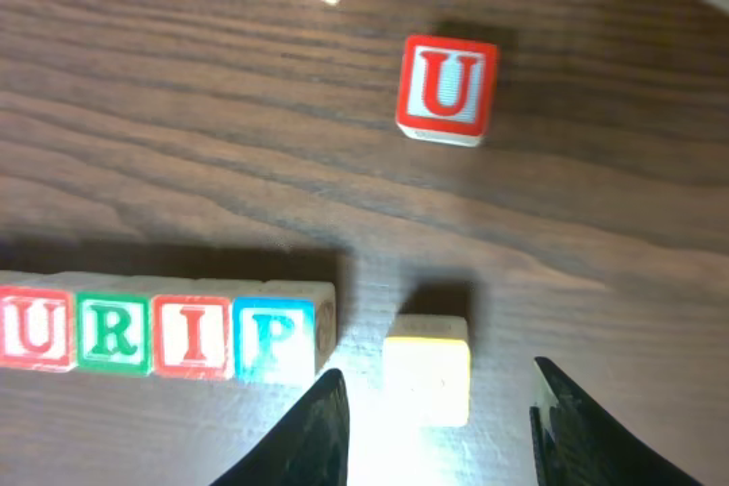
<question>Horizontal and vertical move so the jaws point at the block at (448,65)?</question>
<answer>0.7 cm to the right and 6.4 cm up in the gripper's frame.</answer>
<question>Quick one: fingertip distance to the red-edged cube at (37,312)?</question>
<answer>Around 15.8 cm to the red-edged cube at (37,312).</answer>
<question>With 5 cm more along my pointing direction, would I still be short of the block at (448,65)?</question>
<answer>Yes</answer>
